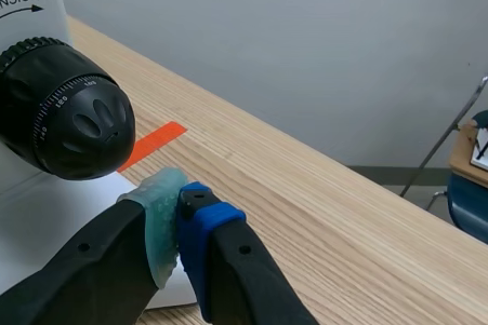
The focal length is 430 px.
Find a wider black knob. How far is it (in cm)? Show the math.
Pixel: (51, 104)
Edges: (23, 159), (94, 65)
Apparent size = √((94 − 23)² + (159 − 65)²) = 118 px
Physical size ≈ 5.2 cm
Depth = focal length × physical size ÷ apparent size = 430 × 5.2 ÷ 118 = 18.9 cm
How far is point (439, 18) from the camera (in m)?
1.026
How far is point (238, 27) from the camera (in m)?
1.036
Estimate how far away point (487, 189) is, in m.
0.851
